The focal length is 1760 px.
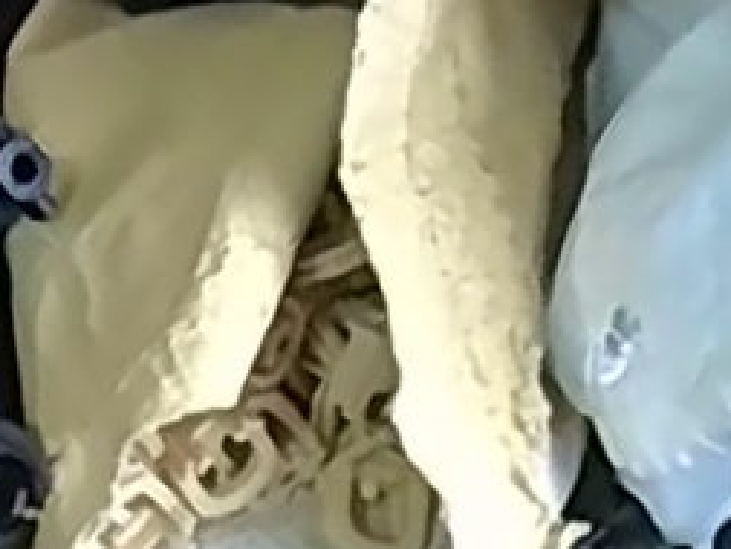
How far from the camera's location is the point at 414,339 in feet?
1.05

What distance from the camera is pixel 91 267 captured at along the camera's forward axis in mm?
348

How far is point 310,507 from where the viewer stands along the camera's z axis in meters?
0.37

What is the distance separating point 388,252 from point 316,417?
2.55 inches

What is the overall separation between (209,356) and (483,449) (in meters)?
0.06

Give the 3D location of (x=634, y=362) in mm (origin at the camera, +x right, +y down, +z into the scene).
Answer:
(49, 16, 323)

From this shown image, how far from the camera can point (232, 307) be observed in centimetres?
32.0

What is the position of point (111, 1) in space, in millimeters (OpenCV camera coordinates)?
(-60, -64, 412)

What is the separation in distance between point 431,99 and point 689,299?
64 mm

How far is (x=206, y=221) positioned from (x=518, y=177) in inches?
2.45

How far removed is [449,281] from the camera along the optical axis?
1.083ft

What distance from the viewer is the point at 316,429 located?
372 millimetres

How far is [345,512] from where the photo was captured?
0.36 metres

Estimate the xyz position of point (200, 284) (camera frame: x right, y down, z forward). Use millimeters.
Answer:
(-30, 2, 319)

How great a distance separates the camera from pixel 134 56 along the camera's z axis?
38.3 centimetres

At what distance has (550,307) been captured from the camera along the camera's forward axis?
1.142 ft

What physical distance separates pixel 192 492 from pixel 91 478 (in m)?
0.04
